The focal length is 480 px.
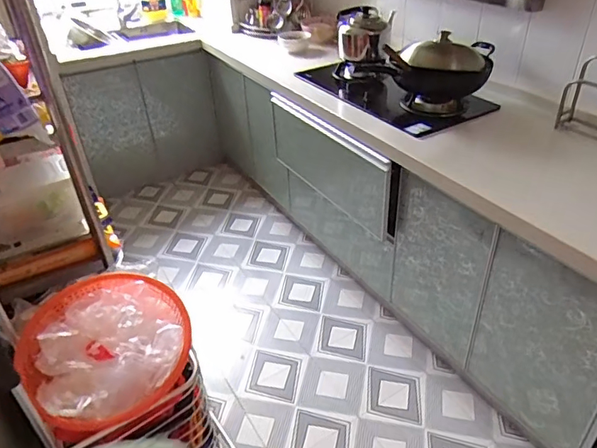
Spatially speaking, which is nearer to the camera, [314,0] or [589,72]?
[589,72]

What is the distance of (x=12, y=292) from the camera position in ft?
4.528

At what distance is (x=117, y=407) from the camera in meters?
0.991

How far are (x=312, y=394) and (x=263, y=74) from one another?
1.252 m

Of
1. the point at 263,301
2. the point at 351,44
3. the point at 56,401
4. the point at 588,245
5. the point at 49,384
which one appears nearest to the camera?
the point at 56,401

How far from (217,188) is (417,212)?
1530 mm

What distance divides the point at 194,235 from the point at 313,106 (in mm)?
1028

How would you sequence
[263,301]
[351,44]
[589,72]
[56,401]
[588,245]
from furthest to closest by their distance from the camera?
[263,301] → [351,44] → [589,72] → [588,245] → [56,401]

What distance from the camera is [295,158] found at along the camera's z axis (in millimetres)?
2020

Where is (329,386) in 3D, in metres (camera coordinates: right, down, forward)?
(0.113, 0.575, 1.729)

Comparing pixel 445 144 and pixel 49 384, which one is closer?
pixel 49 384

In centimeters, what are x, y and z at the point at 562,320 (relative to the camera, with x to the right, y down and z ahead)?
(67.0, 24.3, 119.2)

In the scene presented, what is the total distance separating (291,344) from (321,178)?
663 mm

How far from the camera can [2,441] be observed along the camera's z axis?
1.272 m

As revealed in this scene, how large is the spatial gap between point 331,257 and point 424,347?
0.653m

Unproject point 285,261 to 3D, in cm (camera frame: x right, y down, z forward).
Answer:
(-5.6, 17.6, 229.8)

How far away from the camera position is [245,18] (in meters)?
2.430

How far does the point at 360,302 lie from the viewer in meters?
2.045

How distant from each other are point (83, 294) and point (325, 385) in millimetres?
944

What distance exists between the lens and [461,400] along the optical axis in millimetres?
1644

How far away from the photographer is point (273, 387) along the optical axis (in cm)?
172.5

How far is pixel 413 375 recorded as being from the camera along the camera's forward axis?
5.715ft

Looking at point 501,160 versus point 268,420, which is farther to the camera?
point 268,420
